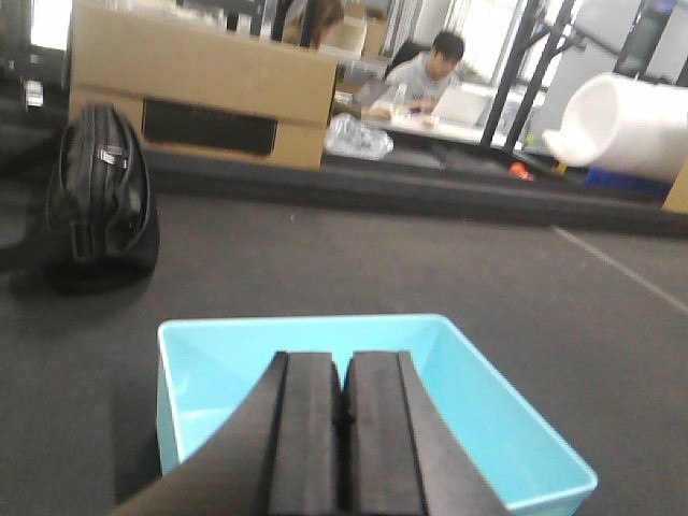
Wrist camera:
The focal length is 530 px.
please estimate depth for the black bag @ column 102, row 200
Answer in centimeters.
Roughly 63.2 cm.
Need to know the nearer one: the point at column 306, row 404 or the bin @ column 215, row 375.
The point at column 306, row 404.
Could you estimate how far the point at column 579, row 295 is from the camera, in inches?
Roughly 41.0 in.
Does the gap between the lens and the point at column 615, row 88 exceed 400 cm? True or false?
False.
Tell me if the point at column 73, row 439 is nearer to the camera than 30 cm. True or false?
False.
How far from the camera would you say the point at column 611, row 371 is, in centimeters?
Roughly 80.4 cm.
